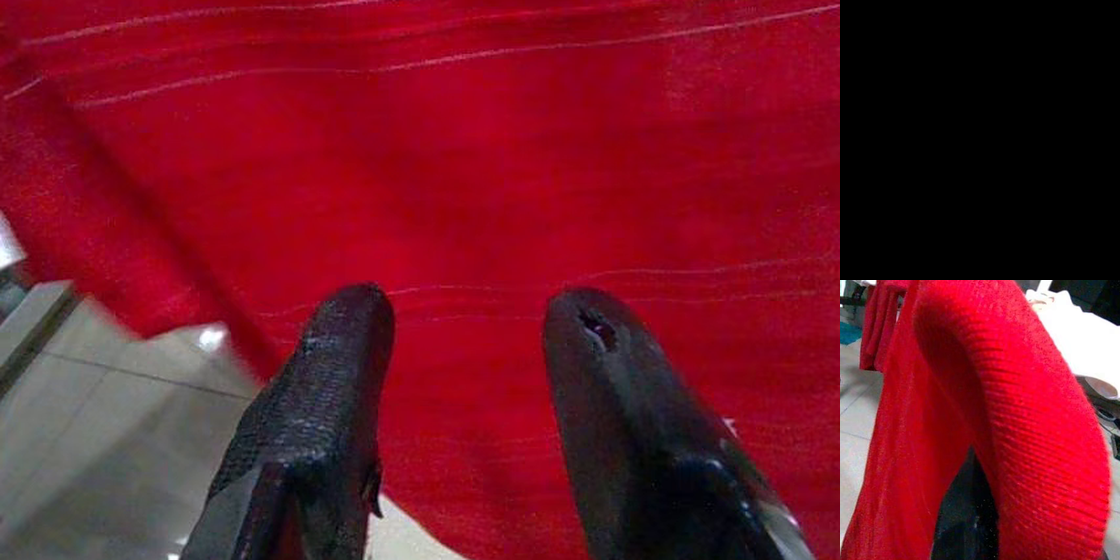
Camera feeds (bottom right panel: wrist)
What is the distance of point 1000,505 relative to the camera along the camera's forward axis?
0.06m

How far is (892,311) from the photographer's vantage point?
2.097ft

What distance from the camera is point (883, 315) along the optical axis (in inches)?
26.07

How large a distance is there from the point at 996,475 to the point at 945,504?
17 mm

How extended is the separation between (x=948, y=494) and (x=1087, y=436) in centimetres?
4.0

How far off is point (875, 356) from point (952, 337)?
781mm

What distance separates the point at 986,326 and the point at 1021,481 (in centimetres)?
3.7

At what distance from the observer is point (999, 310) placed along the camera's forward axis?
0.193 ft

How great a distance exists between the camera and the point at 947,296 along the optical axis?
0.06 m

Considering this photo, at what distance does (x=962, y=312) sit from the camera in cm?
6.0

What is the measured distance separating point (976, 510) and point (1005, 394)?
0.03 m

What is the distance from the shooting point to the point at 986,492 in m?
0.07

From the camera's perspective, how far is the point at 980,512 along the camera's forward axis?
0.06m

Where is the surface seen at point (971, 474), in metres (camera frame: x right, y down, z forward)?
(-0.003, 0.015, 0.069)

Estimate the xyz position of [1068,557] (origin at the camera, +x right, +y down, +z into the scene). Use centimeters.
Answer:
(2.0, 3.1, 5.5)

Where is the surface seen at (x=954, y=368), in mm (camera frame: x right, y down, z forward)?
(-7, -15, 69)

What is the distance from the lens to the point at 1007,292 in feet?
0.20
